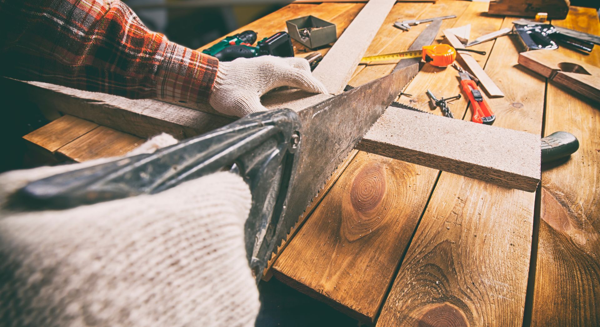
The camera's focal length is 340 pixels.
Question: In terms of depth, which comes first from the camera: the cordless drill @ <247, 47> or the second white work glove @ <257, 82>?
Answer: The second white work glove

Question: What size is the tape measure @ <427, 54> along its longest edge?
Answer: 19 cm

Question: Could you estimate how far the tape measure @ <427, 54> is from the camera?
Answer: 69 cm

Question: How far is the cordless drill @ <247, 47> to the wooden board being cut @ <457, 146>?
Answer: 45 cm

